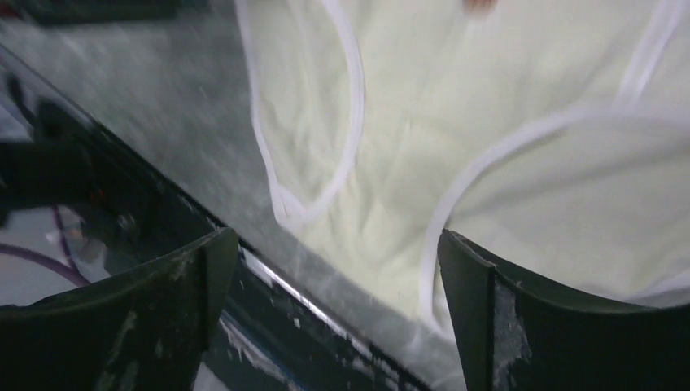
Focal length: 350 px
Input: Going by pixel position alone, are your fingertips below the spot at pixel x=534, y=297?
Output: No.
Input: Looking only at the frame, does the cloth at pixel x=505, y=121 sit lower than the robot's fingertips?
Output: No.
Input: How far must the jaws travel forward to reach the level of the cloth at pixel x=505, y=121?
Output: Around 2.2 inches.
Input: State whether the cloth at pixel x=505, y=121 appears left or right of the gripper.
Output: Right.
